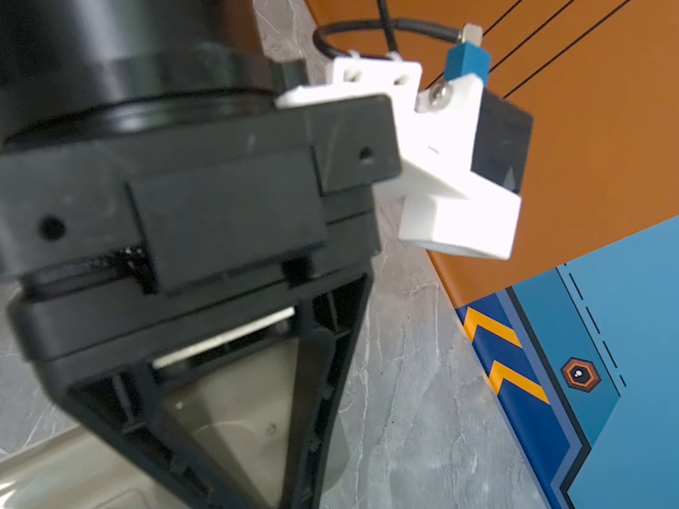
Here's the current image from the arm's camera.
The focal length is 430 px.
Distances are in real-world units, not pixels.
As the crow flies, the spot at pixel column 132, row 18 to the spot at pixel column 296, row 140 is 1.4 inches.
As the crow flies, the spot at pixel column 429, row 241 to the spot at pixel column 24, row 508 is 4.8 inches.
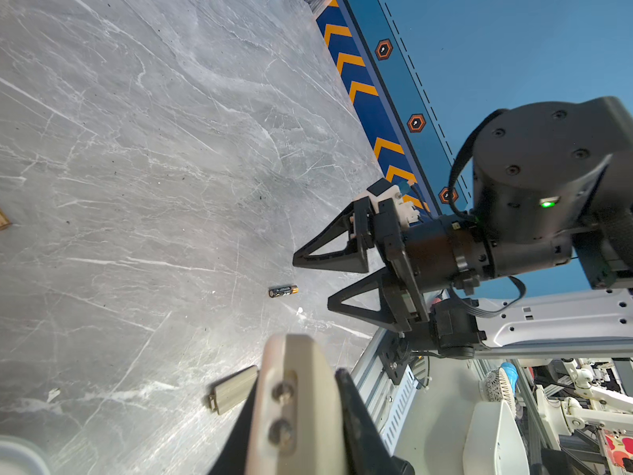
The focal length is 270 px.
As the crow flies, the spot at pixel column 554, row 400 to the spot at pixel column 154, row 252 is 60.6 inches.
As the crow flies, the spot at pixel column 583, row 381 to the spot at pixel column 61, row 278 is 59.6 inches.
